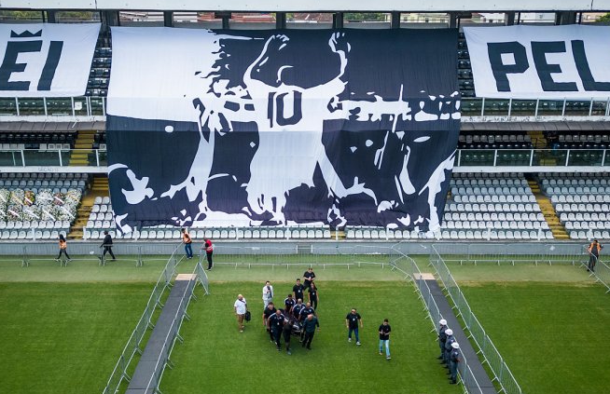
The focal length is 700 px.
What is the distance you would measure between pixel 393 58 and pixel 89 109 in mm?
13190

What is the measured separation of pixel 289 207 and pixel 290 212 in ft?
0.80

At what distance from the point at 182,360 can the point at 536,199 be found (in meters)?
18.1

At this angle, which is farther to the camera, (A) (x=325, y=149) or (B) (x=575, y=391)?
(A) (x=325, y=149)

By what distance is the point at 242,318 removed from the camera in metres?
21.9

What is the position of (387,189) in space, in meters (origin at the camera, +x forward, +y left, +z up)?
(29.55, -3.49, 0.32)

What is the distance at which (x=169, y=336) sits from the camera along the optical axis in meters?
21.2

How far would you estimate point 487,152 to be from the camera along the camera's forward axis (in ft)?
98.2

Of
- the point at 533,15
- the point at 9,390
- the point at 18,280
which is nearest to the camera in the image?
the point at 9,390

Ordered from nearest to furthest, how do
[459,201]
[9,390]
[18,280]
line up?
[9,390]
[18,280]
[459,201]

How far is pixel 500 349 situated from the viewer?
2108cm

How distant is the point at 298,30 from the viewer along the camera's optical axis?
3136 cm

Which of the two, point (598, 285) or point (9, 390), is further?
point (598, 285)

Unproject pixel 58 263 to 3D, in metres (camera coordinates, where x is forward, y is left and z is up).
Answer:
(27.07, 9.56, -2.57)

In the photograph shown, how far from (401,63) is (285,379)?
16.2 meters

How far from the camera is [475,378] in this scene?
19.2 metres

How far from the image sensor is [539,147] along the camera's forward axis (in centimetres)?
3172

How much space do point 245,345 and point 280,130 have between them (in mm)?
10726

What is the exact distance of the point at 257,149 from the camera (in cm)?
2927

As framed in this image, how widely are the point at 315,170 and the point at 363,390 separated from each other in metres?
12.2

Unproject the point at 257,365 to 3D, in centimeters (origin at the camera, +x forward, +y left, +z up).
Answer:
(2007, 135, -485)

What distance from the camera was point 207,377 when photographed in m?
19.5

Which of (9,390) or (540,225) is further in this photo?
(540,225)
